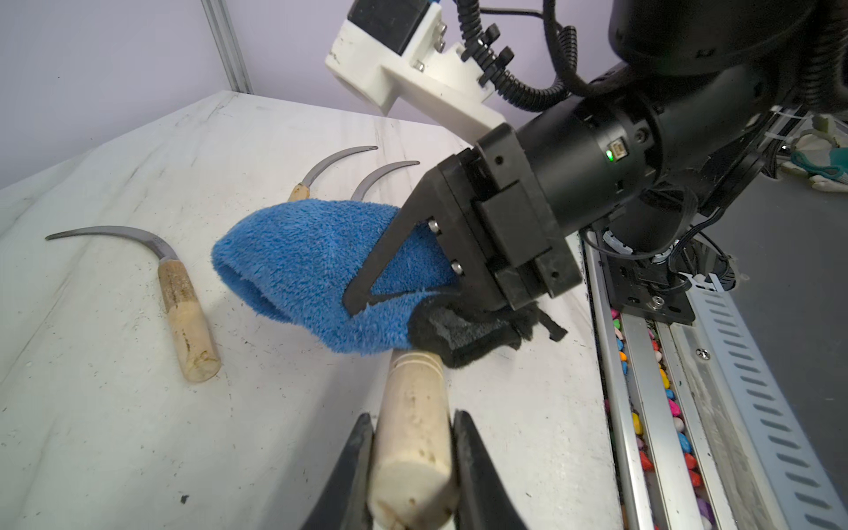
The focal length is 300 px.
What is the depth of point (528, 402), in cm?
22.5
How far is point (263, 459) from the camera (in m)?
0.194
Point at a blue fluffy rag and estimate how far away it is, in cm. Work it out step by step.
Location: (303, 256)
Endpoints: (301, 326), (363, 202)
Size in the image = √((363 - 301)² + (326 - 202)²) = 139 px
Physical size ≈ 6.8 cm
Distance from the camera = focal length · physical size / size in the image = 300 · 6.8 / 139 = 14.7 cm
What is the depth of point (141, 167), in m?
0.421
